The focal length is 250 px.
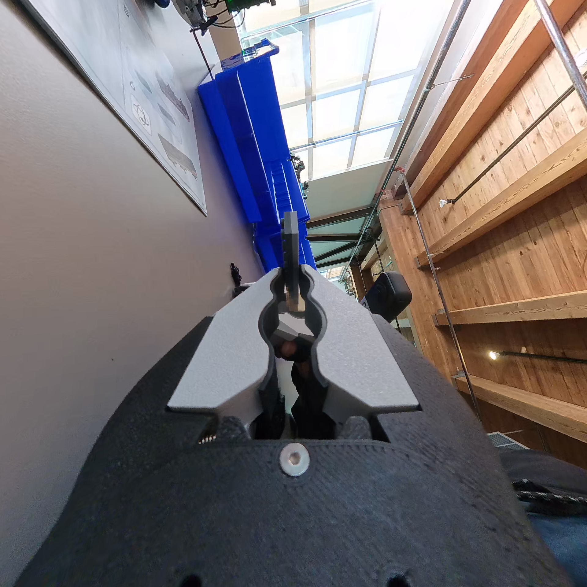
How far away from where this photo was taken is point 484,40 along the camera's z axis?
2.518 metres

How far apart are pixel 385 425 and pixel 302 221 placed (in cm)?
39.2

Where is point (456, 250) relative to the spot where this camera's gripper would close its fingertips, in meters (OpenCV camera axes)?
(2.769, -0.718, 4.029)

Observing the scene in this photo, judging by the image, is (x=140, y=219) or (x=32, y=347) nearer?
(x=32, y=347)

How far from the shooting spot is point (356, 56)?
265.7 centimetres

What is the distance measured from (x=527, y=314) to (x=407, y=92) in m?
3.093

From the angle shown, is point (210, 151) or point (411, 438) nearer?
point (411, 438)

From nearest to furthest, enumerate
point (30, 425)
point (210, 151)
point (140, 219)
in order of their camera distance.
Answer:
point (30, 425) < point (140, 219) < point (210, 151)

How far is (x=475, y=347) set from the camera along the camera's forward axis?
4208 mm

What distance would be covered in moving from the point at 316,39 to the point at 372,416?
3475 millimetres

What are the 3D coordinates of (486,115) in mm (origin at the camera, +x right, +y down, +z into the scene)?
(2312, -2125, 2944)

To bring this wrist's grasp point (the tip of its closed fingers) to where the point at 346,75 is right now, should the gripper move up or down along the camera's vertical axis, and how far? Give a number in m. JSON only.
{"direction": "up", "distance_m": 2.495}

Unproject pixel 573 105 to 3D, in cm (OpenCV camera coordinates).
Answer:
(244.3, -164.1, 214.7)

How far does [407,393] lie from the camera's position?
0.067 meters

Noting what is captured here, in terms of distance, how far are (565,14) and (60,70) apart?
369.3 cm

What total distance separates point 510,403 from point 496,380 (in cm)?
66.6

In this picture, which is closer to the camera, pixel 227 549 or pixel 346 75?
pixel 227 549

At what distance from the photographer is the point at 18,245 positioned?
0.068m

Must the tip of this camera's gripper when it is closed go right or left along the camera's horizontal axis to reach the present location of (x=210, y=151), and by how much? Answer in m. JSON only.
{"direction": "left", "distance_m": 0.097}

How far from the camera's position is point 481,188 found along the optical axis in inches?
132.41

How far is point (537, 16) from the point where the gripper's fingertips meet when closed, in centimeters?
350.8

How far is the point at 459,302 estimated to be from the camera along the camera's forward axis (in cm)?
441.3

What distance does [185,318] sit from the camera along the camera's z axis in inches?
5.76

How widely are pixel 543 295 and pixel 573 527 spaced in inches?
146.50

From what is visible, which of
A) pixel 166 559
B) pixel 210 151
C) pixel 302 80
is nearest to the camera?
pixel 166 559

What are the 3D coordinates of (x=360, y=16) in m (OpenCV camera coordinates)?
(0.633, -2.619, 2.332)

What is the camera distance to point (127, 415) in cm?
6.2
